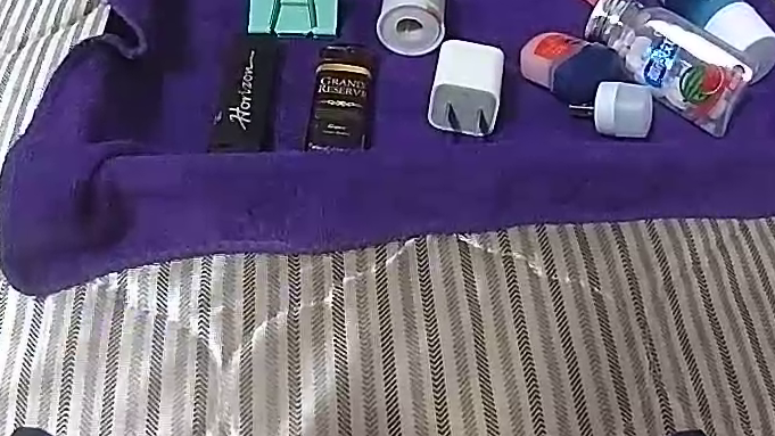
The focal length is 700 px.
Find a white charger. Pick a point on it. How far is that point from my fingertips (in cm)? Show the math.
Where the fingertips would meet: at (359, 416), depth ≈ 13.1 cm
White charger: at (469, 73), depth ≈ 27.0 cm
Forward = object depth - fingertip depth = 27.0 - 13.1 = 13.9 cm
Right of the fingertips ≈ 4.3 cm
Down from the fingertips ≈ -9.9 cm
Distance = √(forward² + right² + down²) = √(13.9² + 4.3² + (-9.9)²) = 17.6 cm
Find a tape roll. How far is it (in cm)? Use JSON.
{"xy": [412, 22], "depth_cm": 30.0}
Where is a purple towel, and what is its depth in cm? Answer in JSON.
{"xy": [108, 181], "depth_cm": 22.6}
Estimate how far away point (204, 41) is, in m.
0.31
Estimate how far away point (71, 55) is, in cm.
25.1
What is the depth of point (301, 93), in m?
0.29
